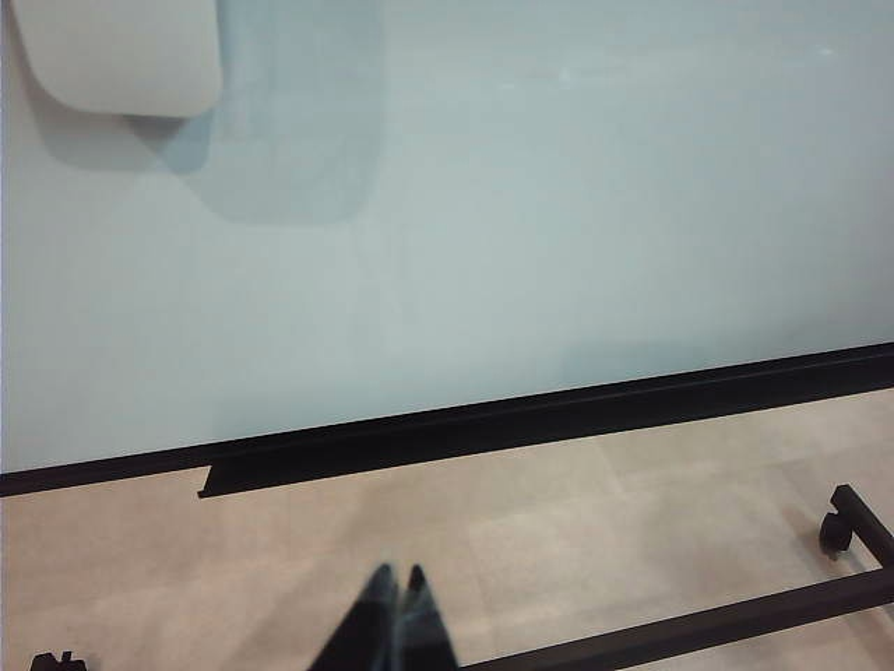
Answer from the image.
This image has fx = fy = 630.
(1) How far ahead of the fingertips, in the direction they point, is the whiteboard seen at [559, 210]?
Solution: 0.246 meters
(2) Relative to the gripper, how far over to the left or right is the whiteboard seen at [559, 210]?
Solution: 0.057 meters to the right
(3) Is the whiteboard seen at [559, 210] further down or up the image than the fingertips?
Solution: up
